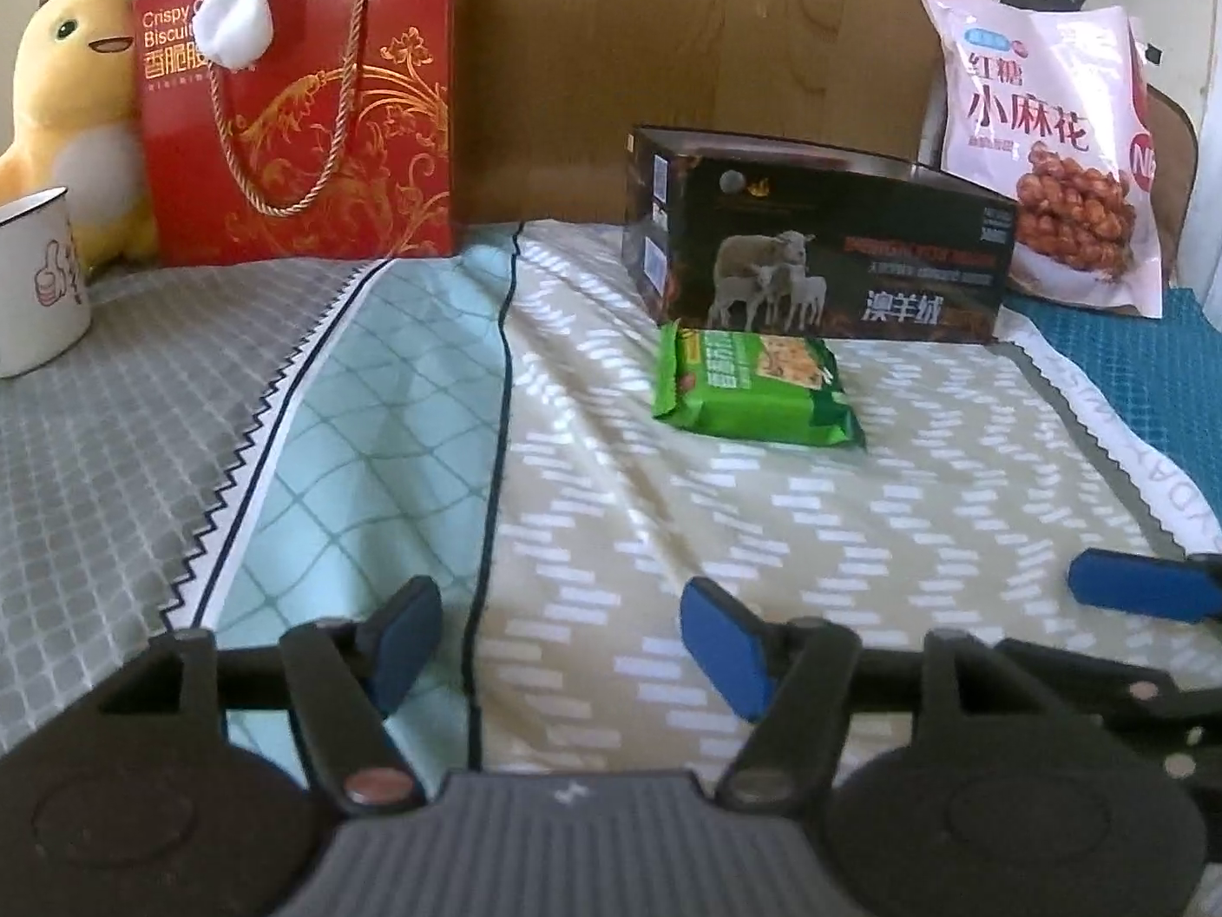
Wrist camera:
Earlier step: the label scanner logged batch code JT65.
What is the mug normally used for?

Holding drinks

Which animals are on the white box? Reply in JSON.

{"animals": "sheep", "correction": "the box is black, not white"}

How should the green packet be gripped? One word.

Gently

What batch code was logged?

The logged batch code was JT65.

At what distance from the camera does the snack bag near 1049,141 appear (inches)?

12.5 inches.

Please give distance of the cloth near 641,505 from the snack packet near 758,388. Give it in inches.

2.6 inches.

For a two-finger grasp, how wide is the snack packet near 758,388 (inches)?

2.8 inches.

